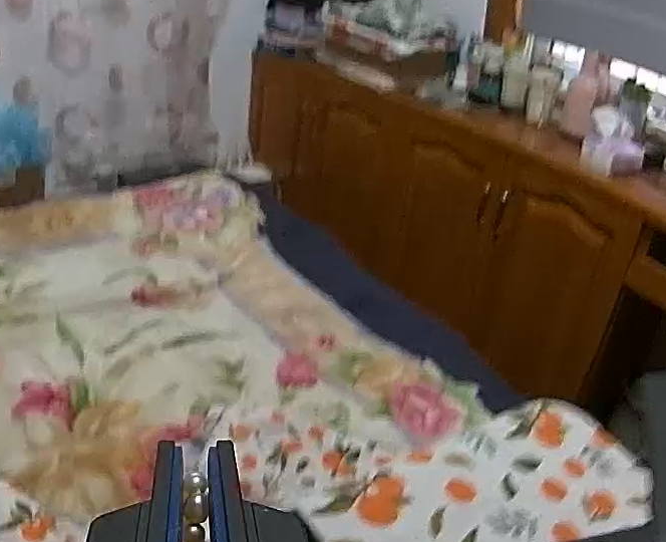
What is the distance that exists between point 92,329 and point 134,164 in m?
1.218

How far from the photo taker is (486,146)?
59.64 inches

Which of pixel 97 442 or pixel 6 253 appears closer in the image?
pixel 97 442

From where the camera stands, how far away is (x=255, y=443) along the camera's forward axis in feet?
2.275

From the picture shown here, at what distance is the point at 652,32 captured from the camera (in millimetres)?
1512

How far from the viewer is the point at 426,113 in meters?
1.642

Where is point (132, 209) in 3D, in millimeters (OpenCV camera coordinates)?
(-440, -140, 1317)

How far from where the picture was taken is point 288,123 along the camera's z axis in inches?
84.58

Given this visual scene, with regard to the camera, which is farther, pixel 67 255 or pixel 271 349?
pixel 67 255

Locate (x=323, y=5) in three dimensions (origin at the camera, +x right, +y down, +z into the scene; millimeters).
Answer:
(1, -826, 1815)

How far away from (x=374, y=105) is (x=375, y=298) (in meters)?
0.823

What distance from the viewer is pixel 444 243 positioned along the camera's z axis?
1.674 metres

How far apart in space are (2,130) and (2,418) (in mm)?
1302

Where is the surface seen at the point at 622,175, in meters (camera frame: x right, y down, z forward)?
(0.700, -0.229, 1.352)

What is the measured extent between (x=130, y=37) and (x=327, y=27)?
2.110 ft

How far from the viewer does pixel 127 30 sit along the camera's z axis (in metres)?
1.841

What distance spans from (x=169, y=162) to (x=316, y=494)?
1888 millimetres

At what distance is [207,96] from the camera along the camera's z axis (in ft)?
6.992

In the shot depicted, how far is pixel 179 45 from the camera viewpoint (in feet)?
6.428

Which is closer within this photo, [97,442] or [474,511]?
[474,511]

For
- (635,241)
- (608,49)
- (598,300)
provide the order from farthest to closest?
(608,49) → (598,300) → (635,241)

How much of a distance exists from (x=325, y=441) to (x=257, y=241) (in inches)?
24.17

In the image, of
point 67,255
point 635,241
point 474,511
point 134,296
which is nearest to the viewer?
point 474,511
